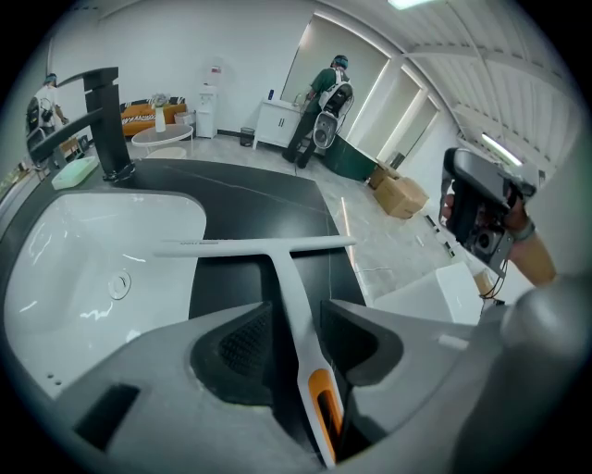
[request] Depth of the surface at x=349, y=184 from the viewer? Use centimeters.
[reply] Approximately 248.2 centimeters.
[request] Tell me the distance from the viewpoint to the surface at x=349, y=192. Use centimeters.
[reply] Close to 226.5 centimeters.
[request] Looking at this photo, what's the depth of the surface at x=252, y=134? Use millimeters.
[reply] That's 2007 millimeters.
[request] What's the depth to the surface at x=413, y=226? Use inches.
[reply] Maybe 97.3 inches.
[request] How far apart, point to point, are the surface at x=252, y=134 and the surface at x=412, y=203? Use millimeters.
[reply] The distance is about 3123 millimeters.
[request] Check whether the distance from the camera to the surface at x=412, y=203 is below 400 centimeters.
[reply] yes
